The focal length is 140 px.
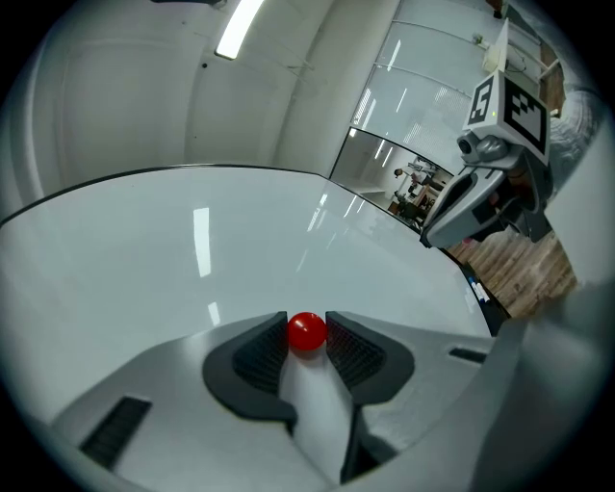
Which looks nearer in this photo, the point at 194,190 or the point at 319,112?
the point at 194,190

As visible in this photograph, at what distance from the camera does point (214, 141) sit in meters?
1.498

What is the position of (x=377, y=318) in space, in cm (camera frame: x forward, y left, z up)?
(14.8, -8.0, -8.3)

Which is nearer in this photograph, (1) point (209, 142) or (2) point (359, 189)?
(1) point (209, 142)

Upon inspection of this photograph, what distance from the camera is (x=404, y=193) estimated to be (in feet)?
8.913

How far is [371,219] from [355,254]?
26.6cm

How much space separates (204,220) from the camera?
0.167m

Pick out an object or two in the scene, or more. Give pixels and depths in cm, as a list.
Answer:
- round red magnet (308, 333): 9.6 cm

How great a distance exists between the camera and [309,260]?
185 mm

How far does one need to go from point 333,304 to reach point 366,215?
0.399 meters

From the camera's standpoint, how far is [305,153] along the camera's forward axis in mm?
2278

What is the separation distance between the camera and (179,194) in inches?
7.49

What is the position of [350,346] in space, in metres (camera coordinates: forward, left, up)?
(0.073, -0.025, -0.058)

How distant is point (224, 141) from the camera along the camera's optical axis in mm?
1623

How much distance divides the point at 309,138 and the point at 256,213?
261.4 centimetres

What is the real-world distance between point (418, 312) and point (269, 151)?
2.906 meters

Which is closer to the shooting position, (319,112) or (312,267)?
(312,267)

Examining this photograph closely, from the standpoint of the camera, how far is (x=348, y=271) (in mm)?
196
